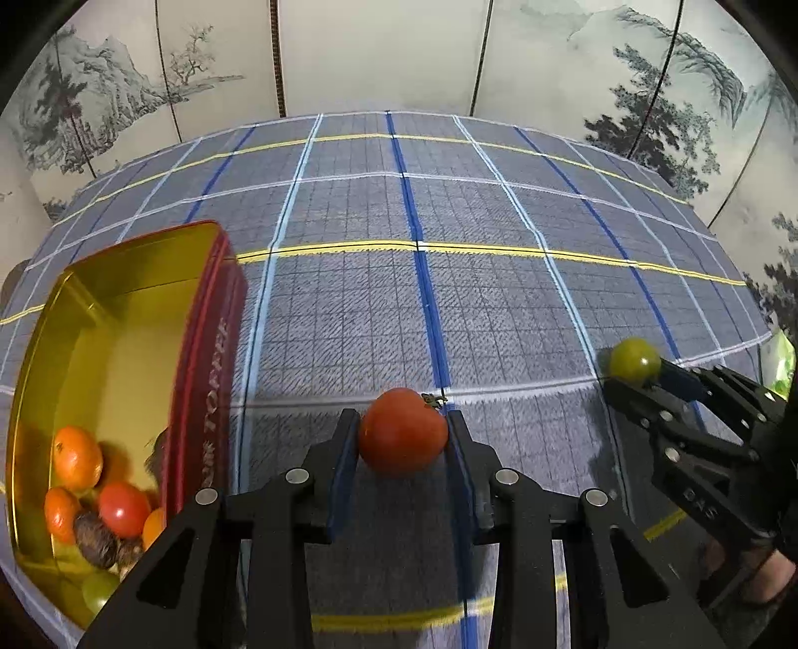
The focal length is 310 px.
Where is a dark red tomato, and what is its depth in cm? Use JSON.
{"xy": [403, 433], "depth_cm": 9.7}
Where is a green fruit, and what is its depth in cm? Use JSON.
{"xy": [636, 361], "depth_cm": 13.7}
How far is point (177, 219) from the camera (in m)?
0.223
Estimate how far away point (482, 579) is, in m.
0.104
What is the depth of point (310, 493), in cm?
7.0
